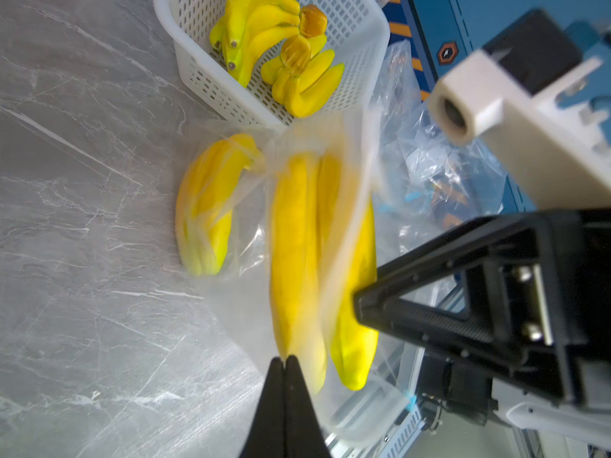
forward reach from the fingertips to the banana at column 208, row 247:
16.5 centimeters
the banana at column 208, row 247 left or right of hand:
Left
